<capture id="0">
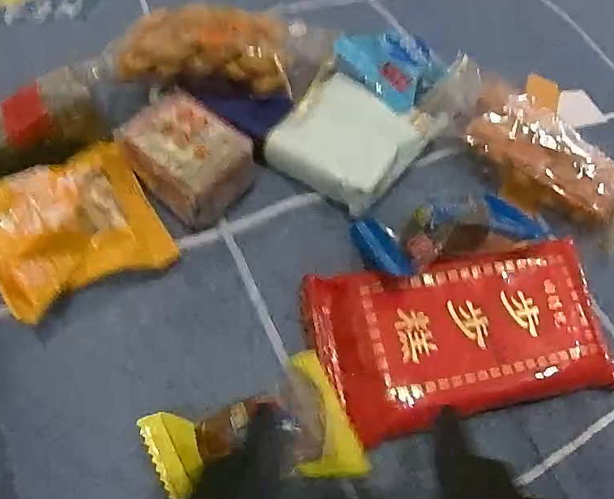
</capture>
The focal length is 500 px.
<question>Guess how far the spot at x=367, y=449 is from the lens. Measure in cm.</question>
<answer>14.5 cm</answer>
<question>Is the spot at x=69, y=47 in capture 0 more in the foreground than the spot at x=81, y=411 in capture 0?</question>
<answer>no</answer>
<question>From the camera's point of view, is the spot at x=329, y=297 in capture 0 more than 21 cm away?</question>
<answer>no</answer>
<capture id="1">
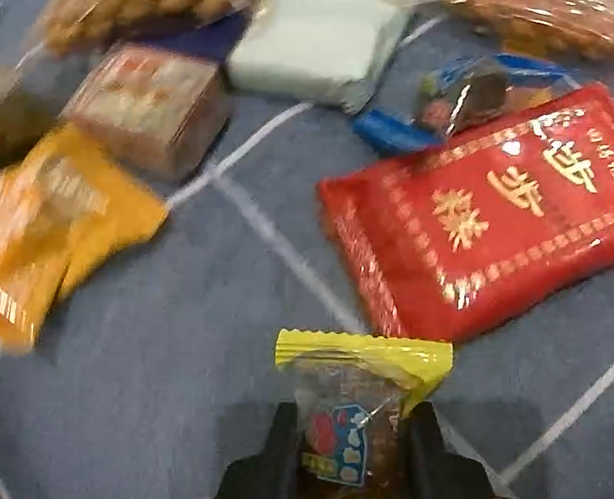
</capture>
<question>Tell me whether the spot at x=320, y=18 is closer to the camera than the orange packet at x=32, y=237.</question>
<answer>no</answer>
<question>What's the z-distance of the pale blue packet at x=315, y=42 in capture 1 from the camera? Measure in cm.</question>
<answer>15.3 cm</answer>
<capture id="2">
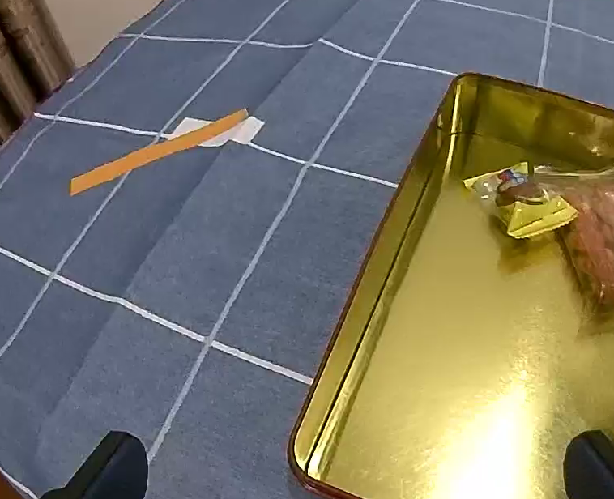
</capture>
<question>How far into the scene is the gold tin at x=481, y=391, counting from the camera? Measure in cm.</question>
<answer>20.7 cm</answer>
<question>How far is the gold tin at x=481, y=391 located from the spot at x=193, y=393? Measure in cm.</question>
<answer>13.4 cm</answer>
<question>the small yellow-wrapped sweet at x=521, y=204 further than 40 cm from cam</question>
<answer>no</answer>
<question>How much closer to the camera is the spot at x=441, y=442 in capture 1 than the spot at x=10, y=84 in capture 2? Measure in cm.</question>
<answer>72.0 cm</answer>
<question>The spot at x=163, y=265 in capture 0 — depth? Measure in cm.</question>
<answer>17.7 cm</answer>
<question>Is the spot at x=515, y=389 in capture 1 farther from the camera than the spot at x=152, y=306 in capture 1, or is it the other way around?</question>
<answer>the spot at x=152, y=306 in capture 1</answer>
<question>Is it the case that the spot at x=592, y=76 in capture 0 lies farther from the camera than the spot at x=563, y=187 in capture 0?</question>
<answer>yes</answer>
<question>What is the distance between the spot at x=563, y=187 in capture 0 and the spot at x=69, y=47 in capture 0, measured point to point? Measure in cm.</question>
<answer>26.2 cm</answer>
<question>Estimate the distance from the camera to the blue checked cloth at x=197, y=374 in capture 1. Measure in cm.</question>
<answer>13.3 cm</answer>
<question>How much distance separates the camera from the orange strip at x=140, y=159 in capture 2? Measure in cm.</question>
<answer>33.3 cm</answer>
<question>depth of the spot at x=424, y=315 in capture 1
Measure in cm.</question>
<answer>12.3 cm</answer>
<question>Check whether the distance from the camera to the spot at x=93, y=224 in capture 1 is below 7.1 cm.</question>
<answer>no</answer>
